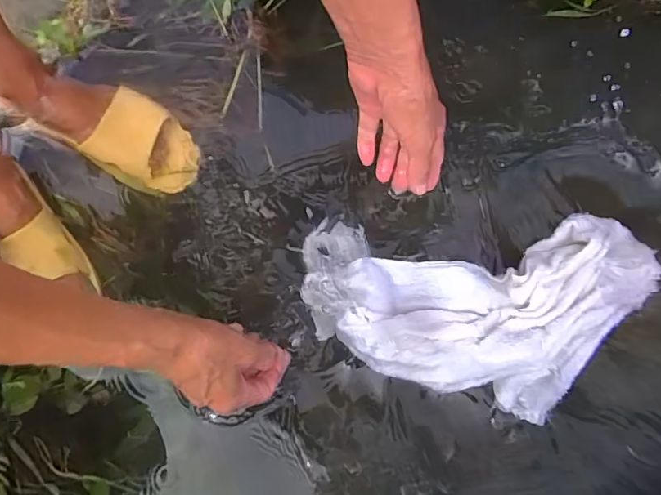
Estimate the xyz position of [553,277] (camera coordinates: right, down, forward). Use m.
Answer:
(0.208, 0.028, 0.428)

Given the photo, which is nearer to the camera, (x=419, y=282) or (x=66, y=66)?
(x=419, y=282)

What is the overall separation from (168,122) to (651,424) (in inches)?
21.81

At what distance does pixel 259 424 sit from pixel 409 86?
0.973 ft

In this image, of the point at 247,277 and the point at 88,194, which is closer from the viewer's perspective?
the point at 247,277

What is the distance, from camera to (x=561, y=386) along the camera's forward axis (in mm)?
408

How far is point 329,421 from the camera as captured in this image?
40.6 centimetres

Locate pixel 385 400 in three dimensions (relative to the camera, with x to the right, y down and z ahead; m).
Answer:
(0.049, 0.134, 0.408)

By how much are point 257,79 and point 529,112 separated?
297 millimetres

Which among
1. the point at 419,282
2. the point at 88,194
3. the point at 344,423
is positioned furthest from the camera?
the point at 88,194

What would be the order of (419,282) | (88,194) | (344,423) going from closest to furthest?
(344,423) < (419,282) < (88,194)

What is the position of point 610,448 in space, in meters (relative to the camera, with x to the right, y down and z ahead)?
(0.236, 0.170, 0.385)

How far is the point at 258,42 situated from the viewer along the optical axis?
520 millimetres

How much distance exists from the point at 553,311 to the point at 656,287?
0.096m

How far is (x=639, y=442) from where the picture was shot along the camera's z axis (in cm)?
38.5

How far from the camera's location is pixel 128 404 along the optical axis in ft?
1.483

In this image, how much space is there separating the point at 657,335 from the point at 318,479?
1.100ft

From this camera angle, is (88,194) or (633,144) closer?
(633,144)

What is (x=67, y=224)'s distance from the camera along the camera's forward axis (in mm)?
508

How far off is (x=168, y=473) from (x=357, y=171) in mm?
328

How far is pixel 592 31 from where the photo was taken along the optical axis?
1.613 ft

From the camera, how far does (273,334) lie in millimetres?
431

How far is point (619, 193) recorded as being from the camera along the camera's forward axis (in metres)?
0.447
